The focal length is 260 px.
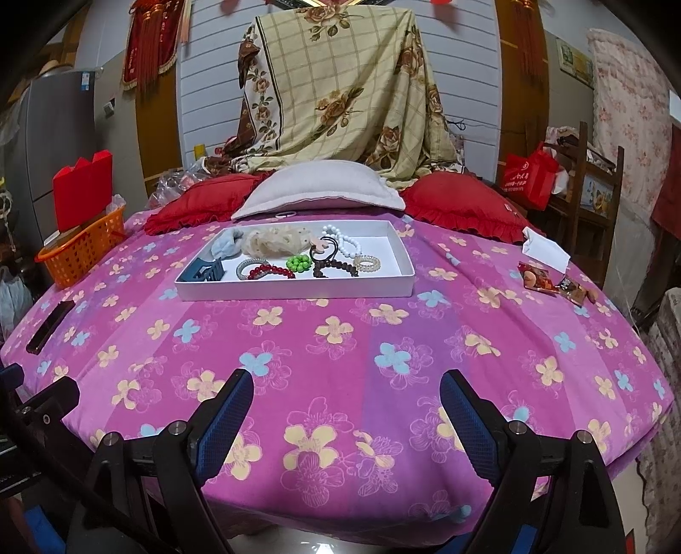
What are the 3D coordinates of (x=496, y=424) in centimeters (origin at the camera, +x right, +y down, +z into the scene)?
(5.1, 4.0, 6.9)

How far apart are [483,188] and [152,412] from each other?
785mm

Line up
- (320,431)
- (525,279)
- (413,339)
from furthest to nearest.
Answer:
1. (525,279)
2. (413,339)
3. (320,431)

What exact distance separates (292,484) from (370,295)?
0.24m

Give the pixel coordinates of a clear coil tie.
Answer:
(367,263)

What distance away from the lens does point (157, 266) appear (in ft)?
1.44

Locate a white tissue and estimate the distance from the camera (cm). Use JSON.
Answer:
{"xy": [545, 252], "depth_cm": 44.1}

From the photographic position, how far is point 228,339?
27.9 cm

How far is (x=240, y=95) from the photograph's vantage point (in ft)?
3.15

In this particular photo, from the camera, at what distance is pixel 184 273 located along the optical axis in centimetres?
34.1

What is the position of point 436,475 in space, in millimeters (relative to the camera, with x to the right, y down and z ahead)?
(69, 129, 157)

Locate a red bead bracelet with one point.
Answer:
[273,271]

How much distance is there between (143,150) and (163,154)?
0.572 feet

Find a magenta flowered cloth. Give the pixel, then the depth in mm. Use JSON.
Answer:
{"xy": [341, 350], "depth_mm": 267}

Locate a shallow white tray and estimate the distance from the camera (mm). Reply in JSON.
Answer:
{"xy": [298, 293], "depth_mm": 335}

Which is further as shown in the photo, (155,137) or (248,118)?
(155,137)

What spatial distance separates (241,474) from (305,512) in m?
0.06

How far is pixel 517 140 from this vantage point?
1.00 m

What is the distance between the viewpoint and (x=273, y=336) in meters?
0.28

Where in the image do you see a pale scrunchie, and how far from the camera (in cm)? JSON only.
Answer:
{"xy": [273, 242], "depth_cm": 40.8}

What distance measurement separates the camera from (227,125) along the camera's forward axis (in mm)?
1058

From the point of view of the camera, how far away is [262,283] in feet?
1.07

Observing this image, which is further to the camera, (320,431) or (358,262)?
(358,262)
